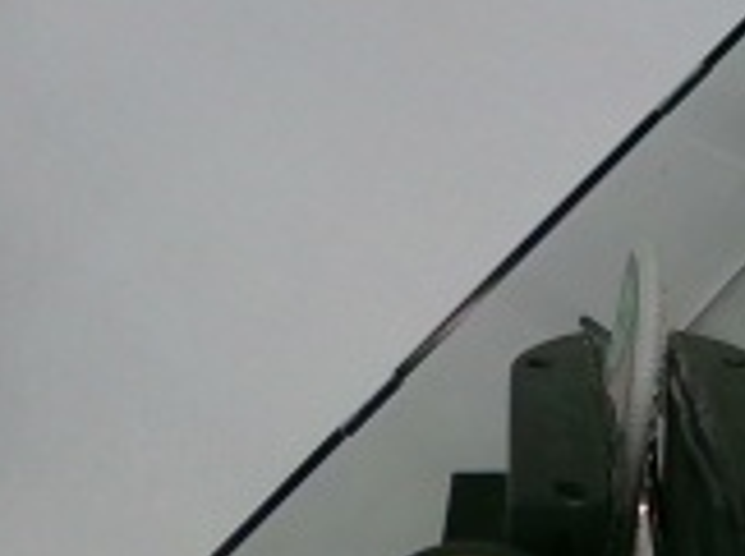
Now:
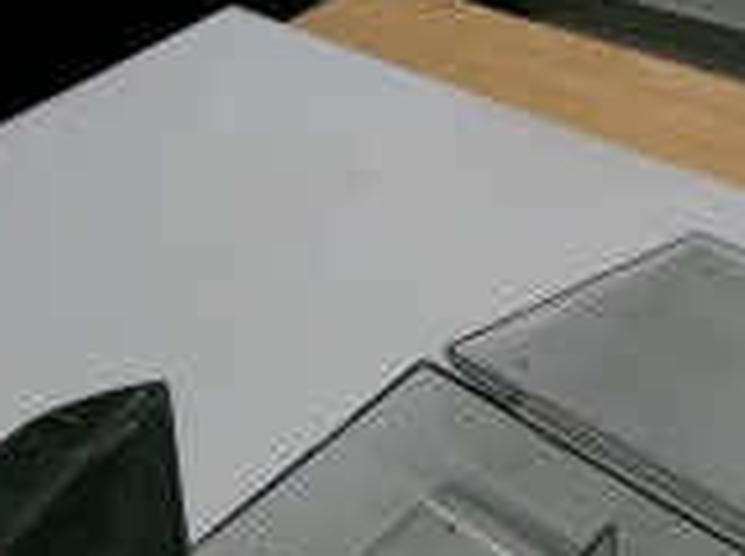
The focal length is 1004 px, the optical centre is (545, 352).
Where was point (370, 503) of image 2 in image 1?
[726, 211]
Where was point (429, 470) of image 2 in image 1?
out of view
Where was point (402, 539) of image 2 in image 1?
out of view
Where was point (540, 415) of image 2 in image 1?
out of view
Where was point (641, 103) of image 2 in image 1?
out of view
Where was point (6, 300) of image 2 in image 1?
out of view
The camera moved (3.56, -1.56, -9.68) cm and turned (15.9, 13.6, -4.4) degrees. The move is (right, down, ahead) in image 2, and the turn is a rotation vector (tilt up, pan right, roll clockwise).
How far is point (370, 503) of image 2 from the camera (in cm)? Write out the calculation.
Same point in image 1: (726, 211)
Lens distortion: small
Corrected for the turn = (726, 211) rotated by (-15.9, -13.6, 4.4) degrees = (484, 497)
Shift in x = 484 - 370 = 114 px
Pixels from centre = 484 - 545 = -61 px
Depth = (focal length * move right - pixels from centre * move ahead) / shift = (1004 * 3.56 - (-61) * (-9.68)) / 114 = (3574.24 - 590.48) / 114 = 2983.76 / 114 = 26.2 cm
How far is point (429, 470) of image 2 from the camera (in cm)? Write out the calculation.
Same point in image 1: out of view, so can't triangulate
Depth ≈ 27.7 cm
